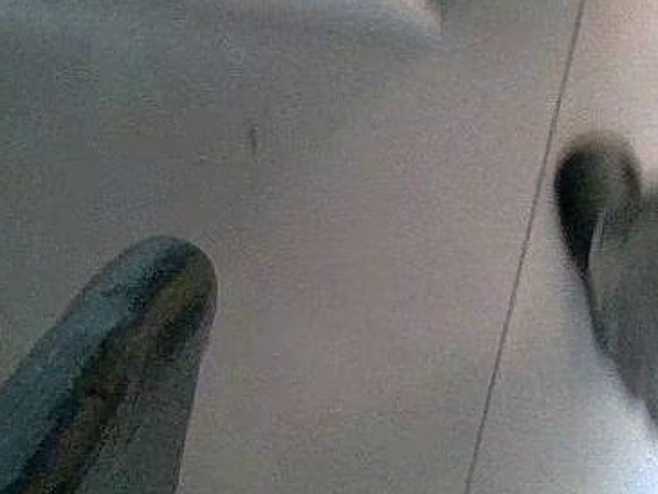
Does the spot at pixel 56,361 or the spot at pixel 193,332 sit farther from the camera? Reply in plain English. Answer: My answer is the spot at pixel 193,332.
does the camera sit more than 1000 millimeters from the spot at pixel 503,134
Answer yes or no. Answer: No
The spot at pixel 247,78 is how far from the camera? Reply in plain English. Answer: 640 millimeters, roughly.
